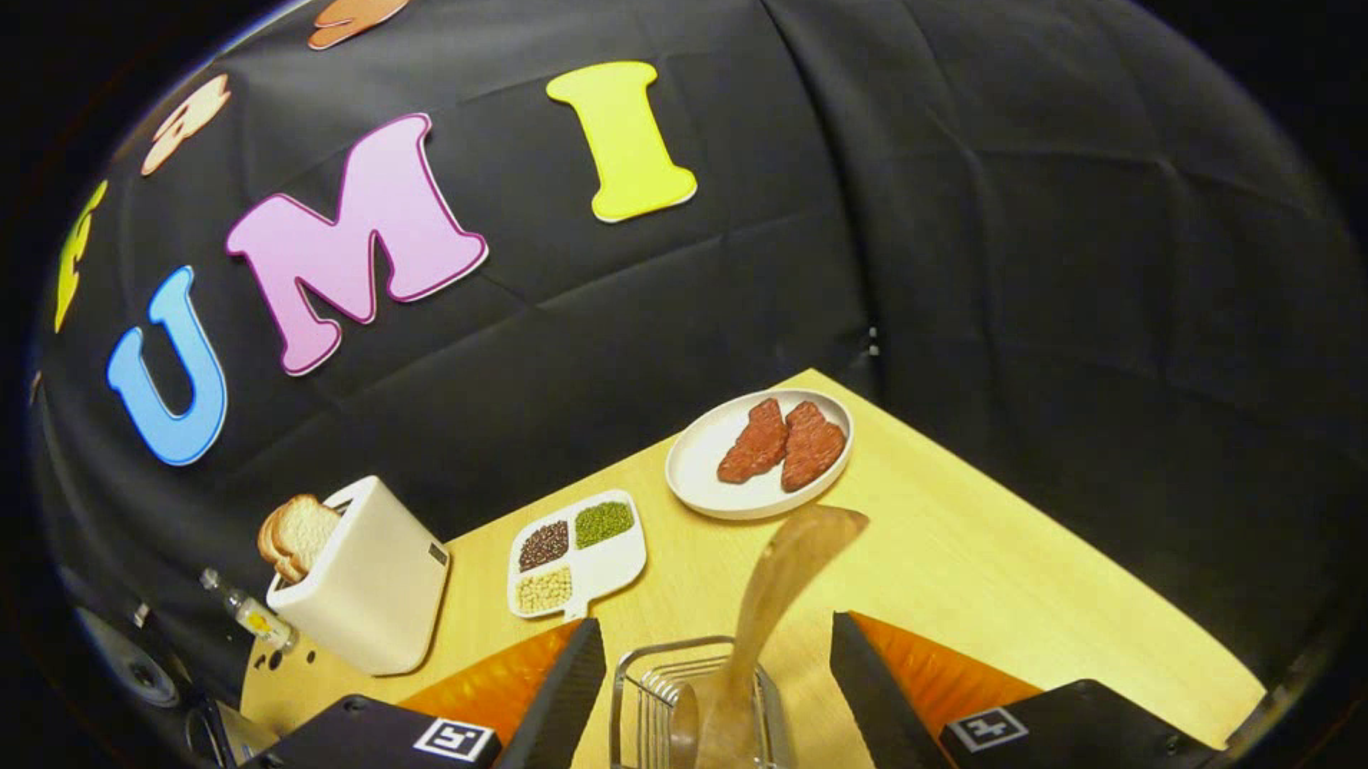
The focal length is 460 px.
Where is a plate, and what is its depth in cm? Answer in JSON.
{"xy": [708, 479], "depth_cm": 45.6}
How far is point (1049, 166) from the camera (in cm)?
38.3
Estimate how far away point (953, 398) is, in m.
0.761
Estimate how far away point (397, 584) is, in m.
0.365
